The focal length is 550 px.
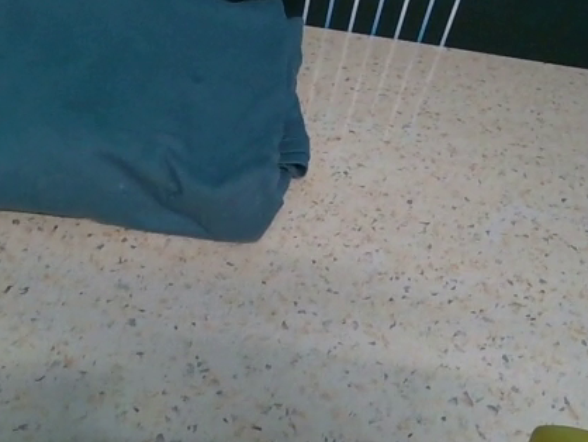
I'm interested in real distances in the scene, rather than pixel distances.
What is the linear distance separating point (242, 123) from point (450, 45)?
9.47 inches

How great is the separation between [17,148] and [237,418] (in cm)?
14.3

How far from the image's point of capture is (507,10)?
1.415ft

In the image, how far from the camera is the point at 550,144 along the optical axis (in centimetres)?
36.1

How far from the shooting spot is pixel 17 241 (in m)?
0.225

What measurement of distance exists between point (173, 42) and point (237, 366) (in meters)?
0.209

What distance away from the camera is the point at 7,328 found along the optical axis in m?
0.192

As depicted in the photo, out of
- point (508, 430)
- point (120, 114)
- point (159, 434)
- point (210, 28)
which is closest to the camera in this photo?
point (159, 434)

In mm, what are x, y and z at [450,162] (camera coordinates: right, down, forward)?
(89, -33, 326)

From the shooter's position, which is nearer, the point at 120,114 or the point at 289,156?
the point at 120,114

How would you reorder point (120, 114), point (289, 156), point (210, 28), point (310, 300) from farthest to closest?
point (210, 28), point (289, 156), point (120, 114), point (310, 300)

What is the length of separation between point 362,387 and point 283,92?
174 millimetres

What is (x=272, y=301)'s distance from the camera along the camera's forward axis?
22.5 centimetres

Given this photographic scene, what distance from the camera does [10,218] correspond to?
234mm

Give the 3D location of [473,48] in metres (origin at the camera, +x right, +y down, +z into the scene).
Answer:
(0.139, -0.134, 0.450)

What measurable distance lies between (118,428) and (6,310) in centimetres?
6.8

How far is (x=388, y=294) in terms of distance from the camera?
239 millimetres

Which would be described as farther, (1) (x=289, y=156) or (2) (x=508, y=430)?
(1) (x=289, y=156)

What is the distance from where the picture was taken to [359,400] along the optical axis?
7.78 inches

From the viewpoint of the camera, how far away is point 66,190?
0.225 metres

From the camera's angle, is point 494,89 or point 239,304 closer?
point 239,304

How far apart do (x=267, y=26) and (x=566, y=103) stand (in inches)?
8.58

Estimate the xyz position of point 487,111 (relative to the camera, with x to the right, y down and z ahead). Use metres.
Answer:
(0.127, -0.072, 0.380)
